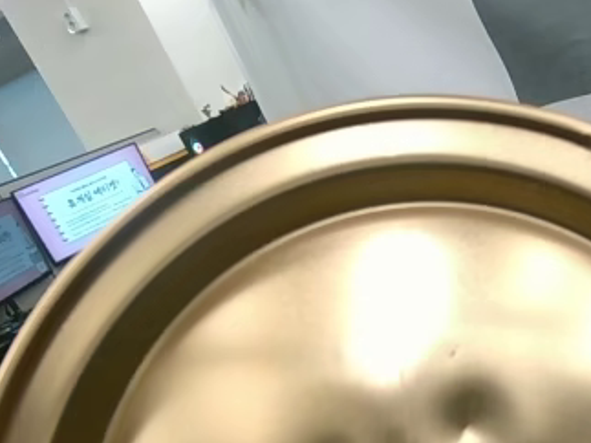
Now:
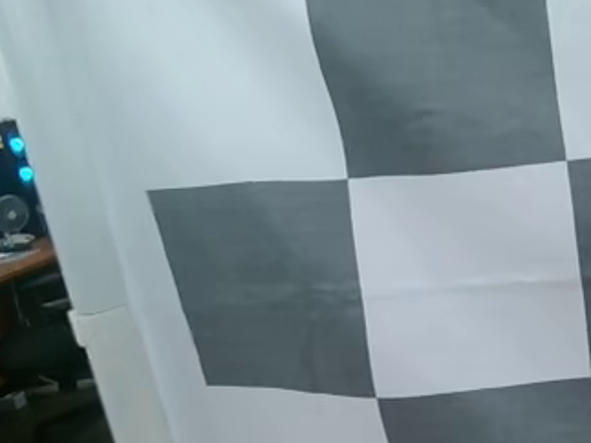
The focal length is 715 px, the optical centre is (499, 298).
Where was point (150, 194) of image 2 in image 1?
hidden
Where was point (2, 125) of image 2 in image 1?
[183, 134]
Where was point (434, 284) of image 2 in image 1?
out of view
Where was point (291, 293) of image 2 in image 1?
hidden
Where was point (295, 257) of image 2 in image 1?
hidden
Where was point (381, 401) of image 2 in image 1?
hidden
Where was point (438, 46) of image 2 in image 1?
out of view
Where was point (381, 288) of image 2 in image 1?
hidden
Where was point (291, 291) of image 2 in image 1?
hidden
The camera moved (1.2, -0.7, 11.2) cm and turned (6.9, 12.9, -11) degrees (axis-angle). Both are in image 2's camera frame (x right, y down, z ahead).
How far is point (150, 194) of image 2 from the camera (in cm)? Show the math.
Same point in image 1: hidden, so can't triangulate
Depth: about 50.7 cm
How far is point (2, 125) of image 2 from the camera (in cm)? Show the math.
Same point in image 1: (183, 134)
Lens distortion: too large to triangulate
Depth: about 377.0 cm
